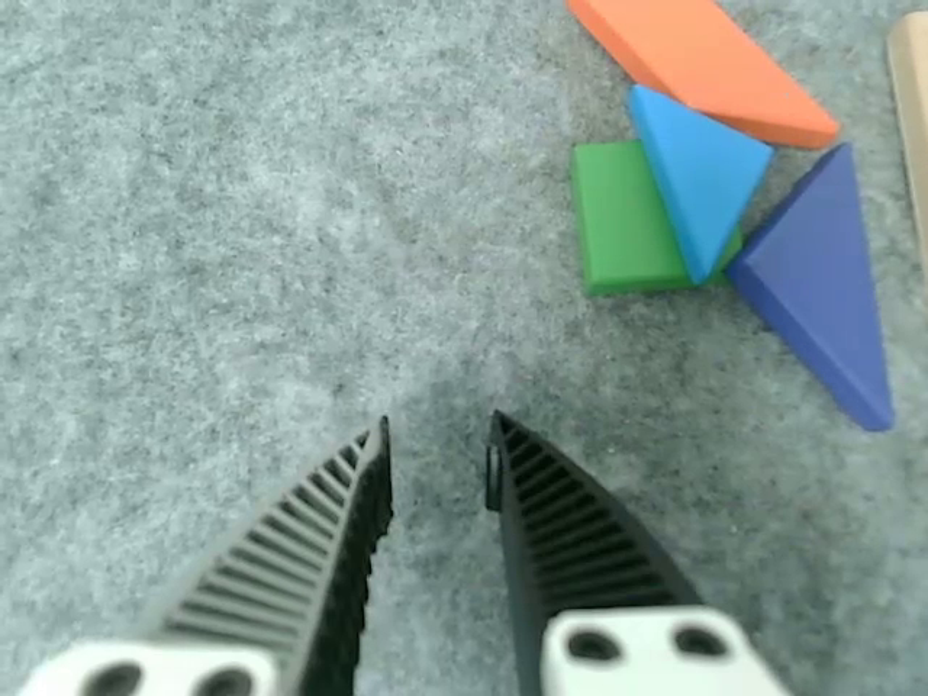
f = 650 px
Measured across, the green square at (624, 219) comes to 1.9 cm.
